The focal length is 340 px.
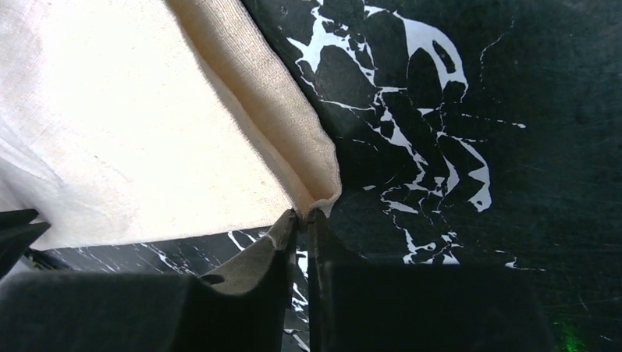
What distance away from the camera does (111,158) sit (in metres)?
0.22

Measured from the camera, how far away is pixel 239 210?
0.20m

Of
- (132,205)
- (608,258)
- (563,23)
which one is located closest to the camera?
(563,23)

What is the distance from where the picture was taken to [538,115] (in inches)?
3.86

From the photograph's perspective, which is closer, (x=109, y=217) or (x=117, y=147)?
(x=117, y=147)

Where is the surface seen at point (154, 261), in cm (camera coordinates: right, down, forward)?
(-15.9, 8.7, 34.6)

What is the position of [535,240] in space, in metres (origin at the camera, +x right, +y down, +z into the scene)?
(0.088, 0.025, 0.129)

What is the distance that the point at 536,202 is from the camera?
0.12 meters

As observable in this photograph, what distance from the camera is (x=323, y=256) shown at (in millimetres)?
88

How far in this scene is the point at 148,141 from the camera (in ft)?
0.62

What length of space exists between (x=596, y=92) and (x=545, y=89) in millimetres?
12

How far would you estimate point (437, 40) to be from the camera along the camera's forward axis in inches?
3.79

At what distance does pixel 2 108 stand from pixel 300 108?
0.24 meters

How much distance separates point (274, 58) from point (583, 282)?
15.1 centimetres

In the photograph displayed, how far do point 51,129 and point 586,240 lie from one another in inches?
11.93

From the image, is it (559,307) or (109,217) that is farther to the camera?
(109,217)

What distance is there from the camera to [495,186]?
120 mm

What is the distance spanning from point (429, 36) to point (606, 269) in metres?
0.11

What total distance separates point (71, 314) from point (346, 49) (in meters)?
0.10

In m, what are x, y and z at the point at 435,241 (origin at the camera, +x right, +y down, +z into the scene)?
(0.057, 0.030, 0.153)

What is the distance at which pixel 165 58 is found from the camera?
0.14 m

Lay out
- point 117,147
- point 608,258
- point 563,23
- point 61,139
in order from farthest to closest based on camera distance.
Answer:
point 61,139 > point 117,147 > point 608,258 > point 563,23

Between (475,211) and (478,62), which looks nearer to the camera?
(478,62)
